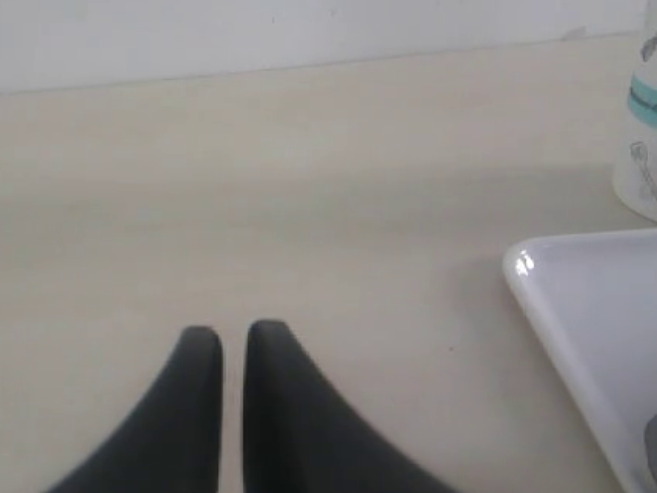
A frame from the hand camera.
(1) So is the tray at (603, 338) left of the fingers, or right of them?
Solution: right
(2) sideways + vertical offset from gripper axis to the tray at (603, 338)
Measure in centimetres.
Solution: 17.1 right; 10.8 down
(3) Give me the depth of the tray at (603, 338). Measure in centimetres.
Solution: 35.5
